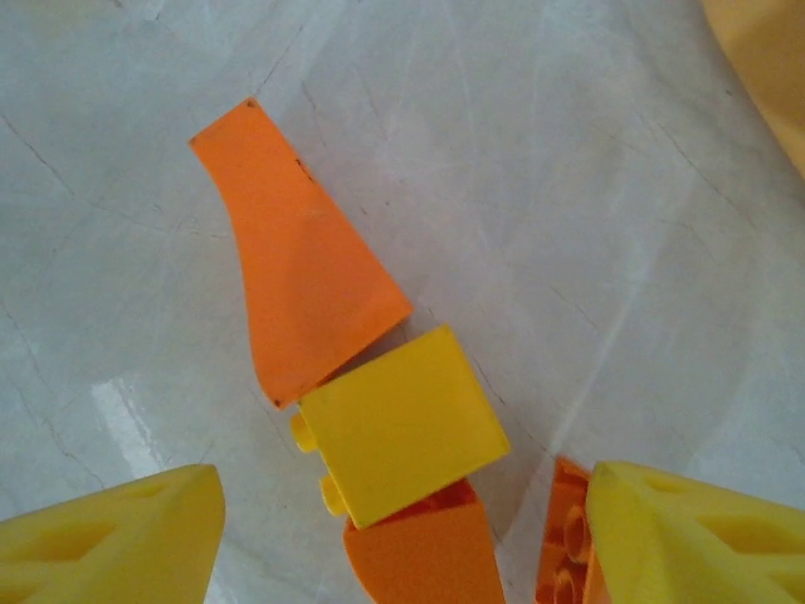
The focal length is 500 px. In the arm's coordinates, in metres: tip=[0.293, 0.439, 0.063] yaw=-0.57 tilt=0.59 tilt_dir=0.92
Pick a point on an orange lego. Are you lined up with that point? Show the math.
Orange lego: pixel (429, 554)
Spot straight below the gripper: (400, 474)
Offset right in the image: about 0.006 m
Offset up in the image: about -0.017 m
Image right, in the arm's axes = (cos(yaw), sin(yaw)) = (cos(-0.57), sin(-0.57)) = (0.842, -0.540)
Image up, in the arm's axes = (-sin(yaw), cos(yaw)) = (0.540, 0.842)
Move = offset right * image right + offset up * image up = 0.006 * (0.842, -0.540) + (-0.017) * (0.540, 0.842) = (-0.004, -0.018) m
New position = tip + move = (0.293, 0.439) + (-0.004, -0.018) = (0.289, 0.421) m
Distance to move = sqrt((-0.004)^2 + (-0.018)^2) = 0.018 m
Lined up (within 0.02 m)? 0.018 < 0.02, so yes
